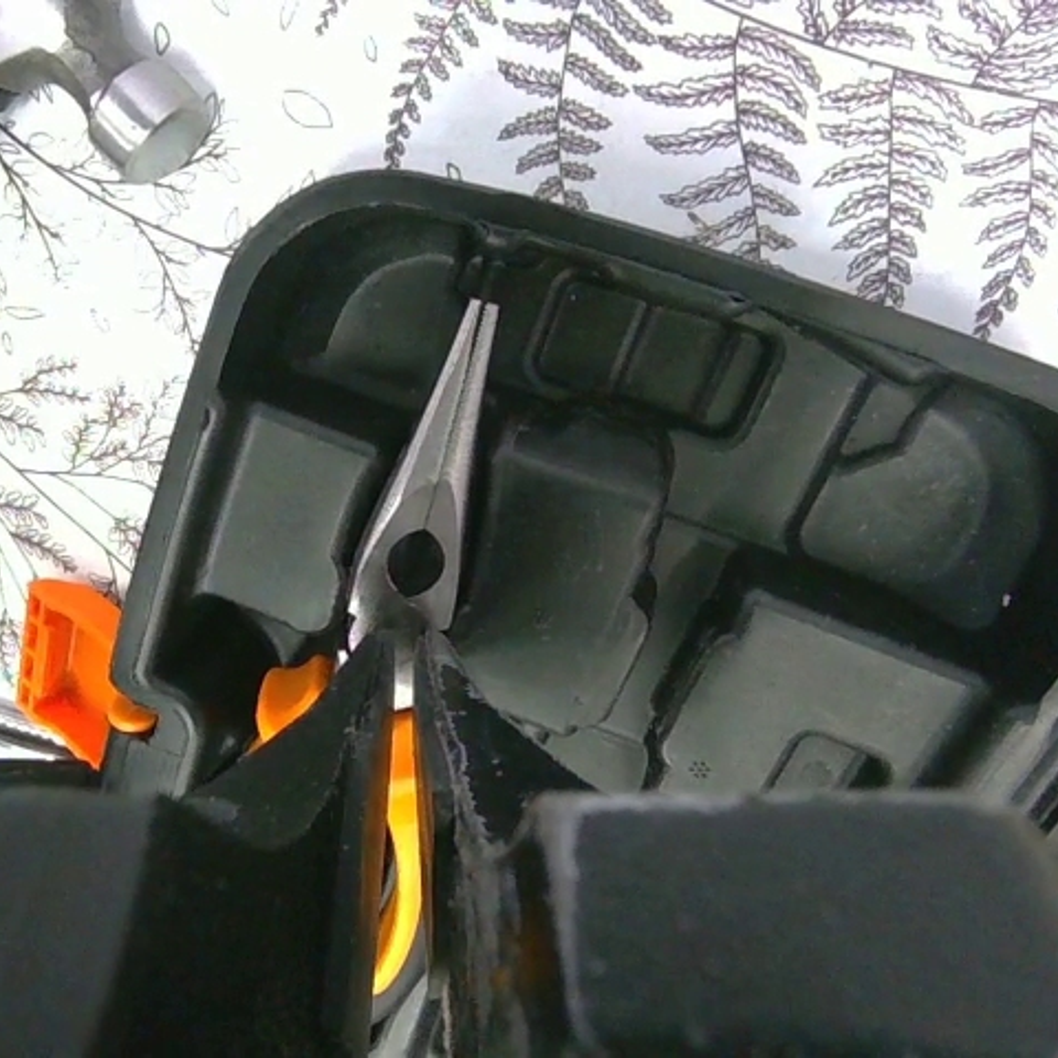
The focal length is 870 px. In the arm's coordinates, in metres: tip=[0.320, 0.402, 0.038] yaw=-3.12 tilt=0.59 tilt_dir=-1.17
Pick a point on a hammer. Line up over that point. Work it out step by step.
Hammer: pixel (9, 45)
Going straight down, the gripper lands at: (441, 581)
Offset right in the picture ≈ -0.072 m
Offset up in the picture ≈ 0.100 m
Picture right, in the arm's axes = (cos(yaw), sin(yaw)) = (cos(-3.12), sin(-3.12)) = (-1.000, -0.022)
Picture up, in the arm's axes = (-sin(yaw), cos(yaw)) = (0.022, -1.000)
Move = offset right × picture right + offset up × picture up = -0.072 × (-1.000, -0.022) + 0.100 × (0.022, -1.000) = (0.074, -0.098) m
Target = tip + move = (0.320, 0.402) + (0.074, -0.098) = (0.394, 0.304) m
Distance to move = √(0.074² + (-0.098)²) = 0.123 m
Lined up to begin with (within 0.02 m)? 0.123 ≥ 0.02, so no
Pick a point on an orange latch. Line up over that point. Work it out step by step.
Orange latch: pixel (69, 693)
Going straight down, the gripper lands at: (441, 581)
Offset right in the picture ≈ -0.089 m
Offset up in the picture ≈ -0.034 m
Picture right, in the arm's axes = (cos(yaw), sin(yaw)) = (cos(-3.12), sin(-3.12)) = (-1.000, -0.022)
Picture up, in the arm's axes = (-sin(yaw), cos(yaw)) = (0.022, -1.000)
Move = offset right × picture right + offset up × picture up = -0.089 × (-1.000, -0.022) + (-0.034) × (0.022, -1.000) = (0.088, 0.036) m
Target = tip + move = (0.320, 0.402) + (0.088, 0.036) = (0.408, 0.438) m
Distance to move = √(0.088² + 0.036²) = 0.095 m
Lined up to begin with (within 0.02 m)? 0.095 ≥ 0.02, so no
